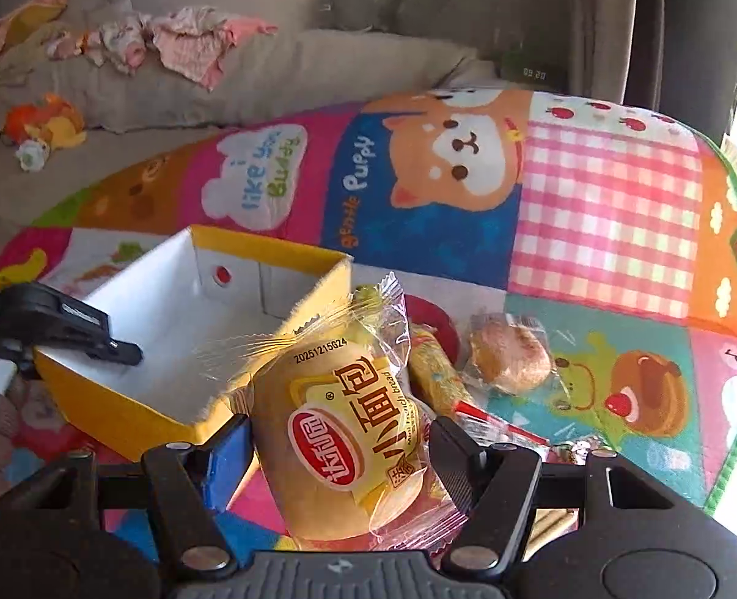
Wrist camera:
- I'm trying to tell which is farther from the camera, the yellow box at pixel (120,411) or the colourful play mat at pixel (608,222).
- The colourful play mat
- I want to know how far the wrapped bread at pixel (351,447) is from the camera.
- Around 0.117 m
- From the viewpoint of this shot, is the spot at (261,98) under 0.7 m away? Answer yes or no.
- No
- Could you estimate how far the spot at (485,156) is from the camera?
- Around 0.434 m
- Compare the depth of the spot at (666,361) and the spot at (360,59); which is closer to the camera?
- The spot at (666,361)
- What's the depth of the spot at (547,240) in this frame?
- Around 0.416 m
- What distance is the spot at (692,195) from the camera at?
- Around 0.374 m
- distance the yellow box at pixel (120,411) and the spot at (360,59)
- Around 0.995 m
